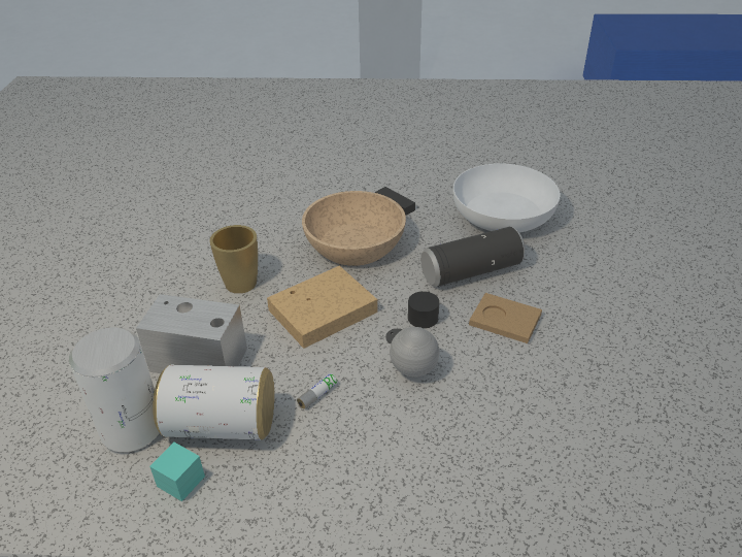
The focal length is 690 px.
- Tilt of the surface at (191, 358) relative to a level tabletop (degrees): 90 degrees
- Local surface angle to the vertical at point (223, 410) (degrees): 37 degrees
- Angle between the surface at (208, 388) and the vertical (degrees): 70 degrees
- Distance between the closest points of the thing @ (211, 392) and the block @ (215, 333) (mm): 21 millimeters
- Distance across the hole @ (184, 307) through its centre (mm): 18 millimeters
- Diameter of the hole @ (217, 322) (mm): 16 millimeters
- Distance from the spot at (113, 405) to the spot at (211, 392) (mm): 93 millimeters
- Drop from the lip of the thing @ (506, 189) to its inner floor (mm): 39 millimeters
